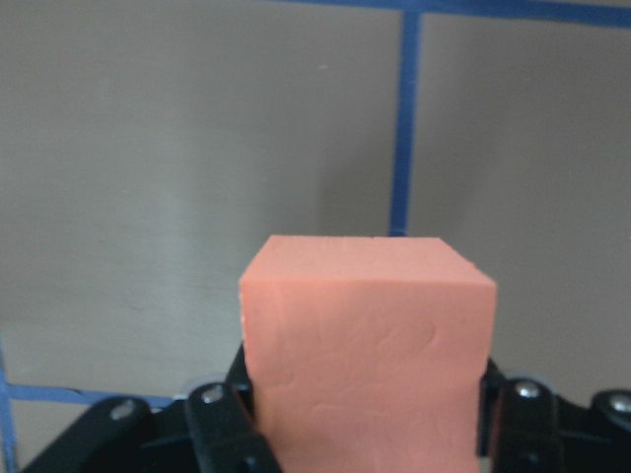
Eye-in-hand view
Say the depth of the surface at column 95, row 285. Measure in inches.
It's 10.7in away.
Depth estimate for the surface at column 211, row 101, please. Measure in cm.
24.4cm, roughly.
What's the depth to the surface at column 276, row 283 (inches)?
4.5in, roughly.
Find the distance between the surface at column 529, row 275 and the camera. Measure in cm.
Estimated at 26.2cm.
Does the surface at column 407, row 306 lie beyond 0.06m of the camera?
Yes
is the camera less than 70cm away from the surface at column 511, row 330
Yes
